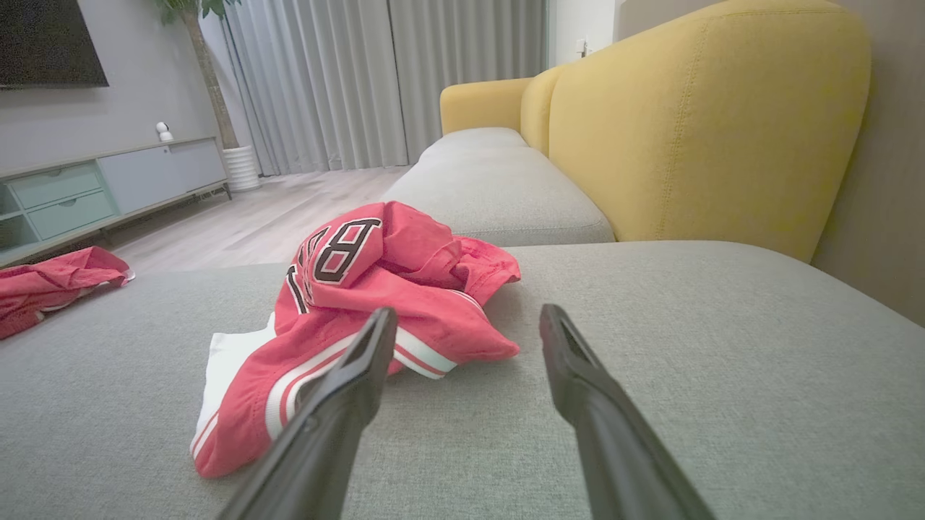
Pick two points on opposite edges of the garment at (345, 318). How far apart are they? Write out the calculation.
True span: about 27.1 cm
Opposite edges: (206, 376), (506, 252)
Span in the image = sqrt((506 - 206)^2 + (376 - 252)^2) = 325 px
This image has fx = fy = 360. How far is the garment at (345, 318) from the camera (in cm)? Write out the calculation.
Distance from the camera = focal length * true span / span in the image = 360 * 27.1 / 325 = 30.0 cm
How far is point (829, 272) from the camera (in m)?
0.591
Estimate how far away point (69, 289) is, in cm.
43.9
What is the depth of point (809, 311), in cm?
30.9
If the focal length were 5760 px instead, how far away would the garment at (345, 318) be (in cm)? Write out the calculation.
Distance from the camera = focal length * true span / span in the image = 5760 * 27.1 / 325 = 480.3 cm
